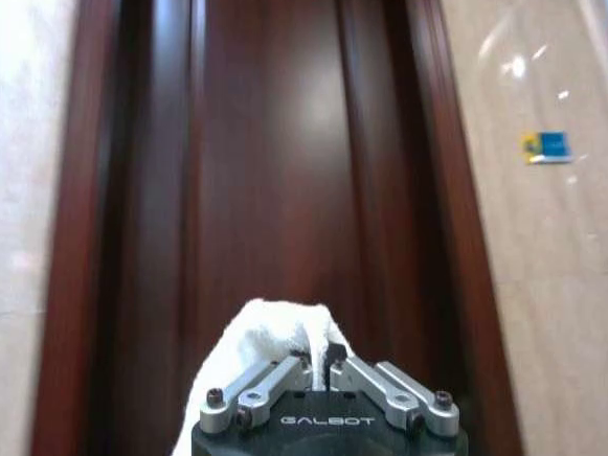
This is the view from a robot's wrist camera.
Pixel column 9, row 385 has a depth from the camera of four hundred forty-one millimetres.
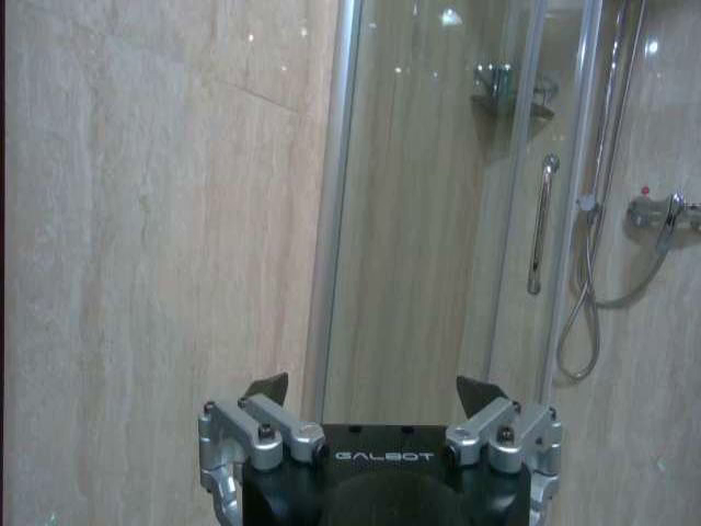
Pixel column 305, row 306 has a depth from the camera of seven hundred thirty-seven millimetres.
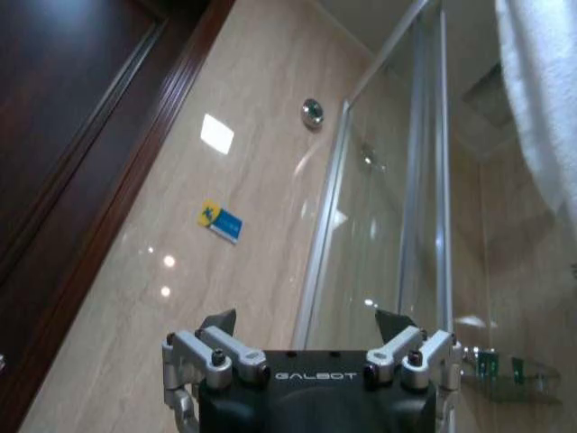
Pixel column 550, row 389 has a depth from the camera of nine hundred seventy-one millimetres.
